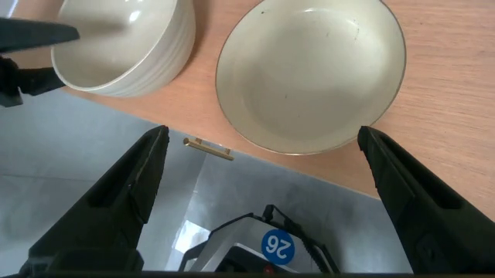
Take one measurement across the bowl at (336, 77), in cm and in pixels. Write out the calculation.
Actual size ≈ 16.7 cm
Opposite edges: (216, 77), (402, 77)
Size in the image = 402 - 216 = 186 px
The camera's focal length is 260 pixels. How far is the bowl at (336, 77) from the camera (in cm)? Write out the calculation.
Depth = focal length * actual size / size in the image = 260 * 16.7 / 186 = 23.3 cm
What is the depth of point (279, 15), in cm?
26.9
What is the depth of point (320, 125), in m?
0.228
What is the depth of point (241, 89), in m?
0.267
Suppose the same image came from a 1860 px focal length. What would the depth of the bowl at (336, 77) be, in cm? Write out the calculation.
Depth = focal length * actual size / size in the image = 1860 * 16.7 / 186 = 167.0 cm
